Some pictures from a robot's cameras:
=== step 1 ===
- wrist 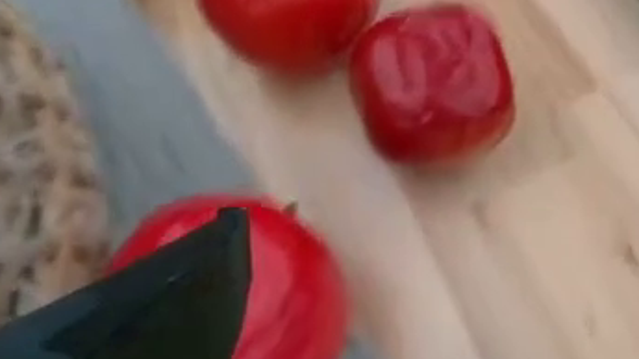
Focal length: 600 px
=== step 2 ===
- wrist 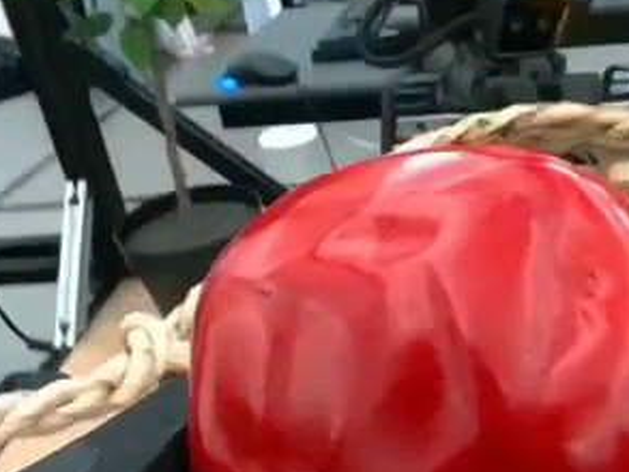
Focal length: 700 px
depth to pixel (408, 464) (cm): 7
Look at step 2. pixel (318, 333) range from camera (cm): 7
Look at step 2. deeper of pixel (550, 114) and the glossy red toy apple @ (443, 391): pixel (550, 114)
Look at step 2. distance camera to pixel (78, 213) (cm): 64
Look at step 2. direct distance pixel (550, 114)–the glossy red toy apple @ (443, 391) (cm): 23
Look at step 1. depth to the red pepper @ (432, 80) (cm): 21
